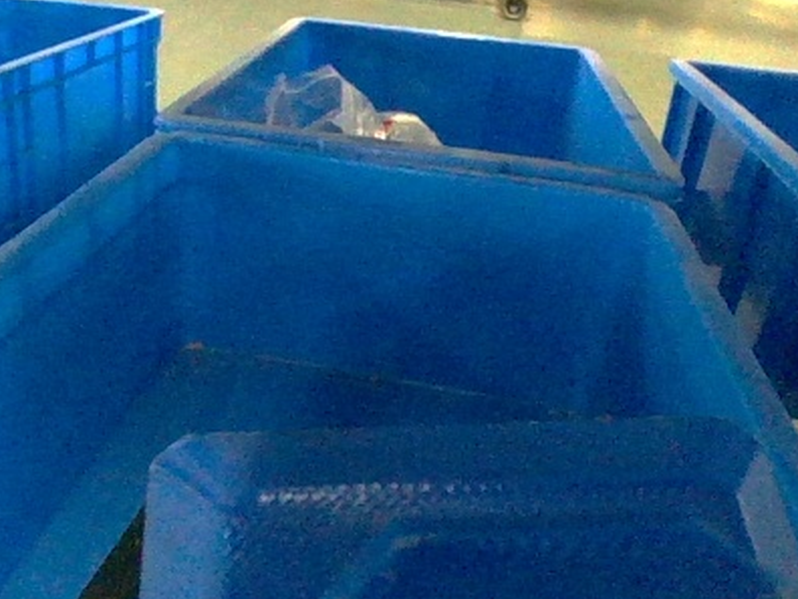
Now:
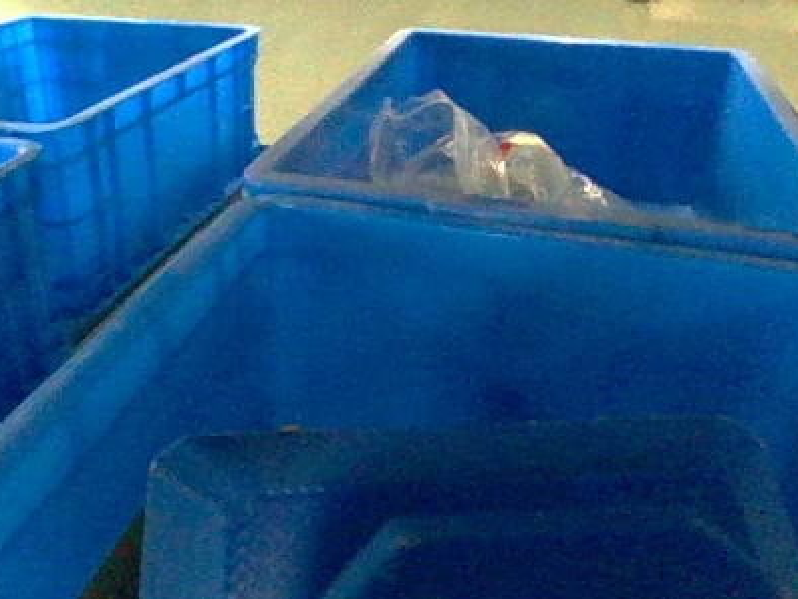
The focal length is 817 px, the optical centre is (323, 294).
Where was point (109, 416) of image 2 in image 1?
[50, 286]
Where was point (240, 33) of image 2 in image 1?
[145, 13]
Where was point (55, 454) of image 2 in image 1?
[8, 303]
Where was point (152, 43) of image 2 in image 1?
[57, 21]
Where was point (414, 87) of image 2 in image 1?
[306, 66]
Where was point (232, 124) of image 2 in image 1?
[136, 97]
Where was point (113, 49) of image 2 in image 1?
[19, 25]
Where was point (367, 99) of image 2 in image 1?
[264, 74]
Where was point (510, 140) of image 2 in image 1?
[392, 118]
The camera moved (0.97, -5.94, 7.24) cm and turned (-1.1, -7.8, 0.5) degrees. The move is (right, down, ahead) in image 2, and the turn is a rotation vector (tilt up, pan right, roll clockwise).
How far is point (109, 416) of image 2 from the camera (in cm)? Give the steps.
Same point in image 1: (50, 286)
Lens distortion: small
Without the rotation = (50, 286) rotated by (1.1, 7.8, -0.5) degrees = (169, 273)
Shift in y = 273 - 416 = -143 px
Pixels from centre = 273 - 294 = -21 px
Depth = (focal length × move down - pixels from centre × move ahead) / shift = (817 × (-5.94) - (-21) × 7.24) / (-143) = (-4852.98 - (-152.04)) / (-143) = -4700.94 / (-143) = 32.9 cm
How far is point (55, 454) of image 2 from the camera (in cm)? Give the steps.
Same point in image 1: (8, 303)
Lens distortion: small
Without the rotation = (8, 303) rotated by (1.1, 7.8, -0.5) degrees = (130, 289)
Shift in y = 289 - 454 = -165 px
Pixels from centre = 289 - 294 = -5 px
Depth = (focal length × move down - pixels from centre × move ahead) / shift = (817 × (-5.94) - (-5) × 7.24) / (-165) = (-4852.98 - (-36.2)) / (-165) = -4816.78 / (-165) = 29.2 cm
